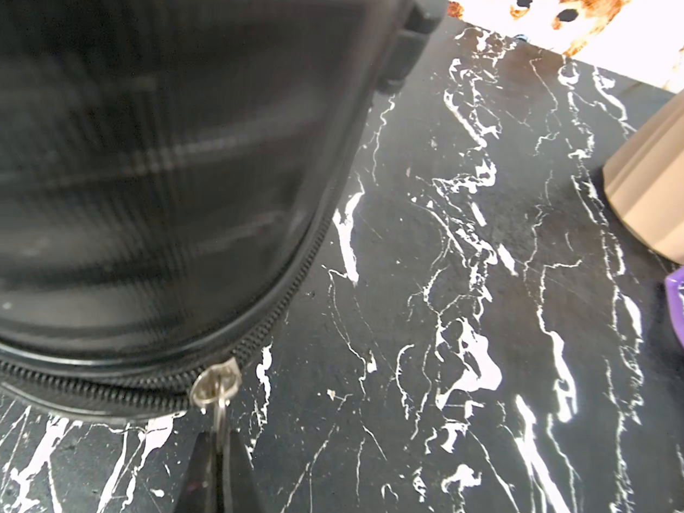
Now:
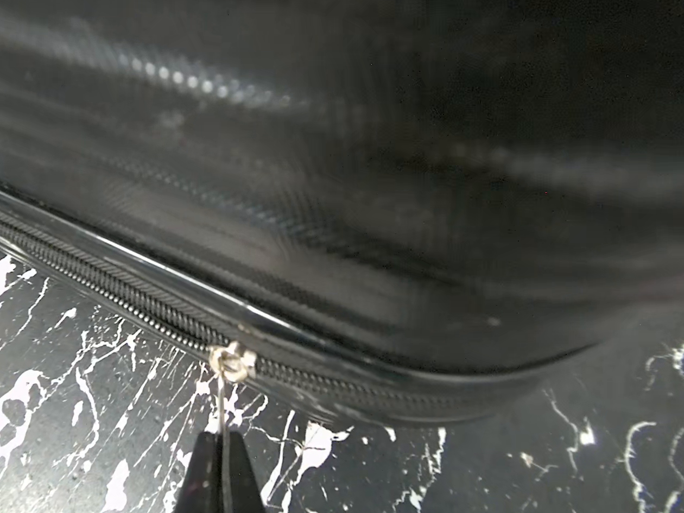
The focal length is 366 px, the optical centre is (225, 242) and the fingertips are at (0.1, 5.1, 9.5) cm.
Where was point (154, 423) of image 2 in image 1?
out of view
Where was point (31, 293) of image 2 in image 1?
out of view
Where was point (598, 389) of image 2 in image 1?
[378, 326]
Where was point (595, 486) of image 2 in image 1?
[377, 403]
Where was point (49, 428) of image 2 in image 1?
out of view
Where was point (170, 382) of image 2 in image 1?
[0, 399]
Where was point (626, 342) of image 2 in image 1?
[394, 287]
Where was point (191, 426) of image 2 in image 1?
[26, 440]
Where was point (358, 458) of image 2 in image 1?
[197, 428]
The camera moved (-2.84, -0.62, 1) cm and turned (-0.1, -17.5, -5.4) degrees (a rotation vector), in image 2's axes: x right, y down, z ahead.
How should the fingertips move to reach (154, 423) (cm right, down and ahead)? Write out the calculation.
In image 1: out of view, so can't triangulate
Depth ≈ 18.7 cm
Right of the camera ≈ -3.6 cm
Down from the camera ≈ 8.6 cm
Offset = (right, down, depth) - fingertips = (-3.6, 8.6, 18.7) - (0.1, 5.1, 9.5) = (-3.7, 3.5, 9.2) cm
Between the fingers? no
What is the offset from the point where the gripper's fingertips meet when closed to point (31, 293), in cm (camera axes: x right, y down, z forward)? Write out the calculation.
In image 1: out of view, so can't triangulate
Depth ≈ 22.8 cm
Right of the camera ≈ -12.1 cm
Down from the camera ≈ 2.9 cm
Offset = (right, down, depth) - fingertips = (-12.1, 2.9, 22.8) - (0.1, 5.1, 9.5) = (-12.2, -2.2, 13.3) cm
Between the fingers? no
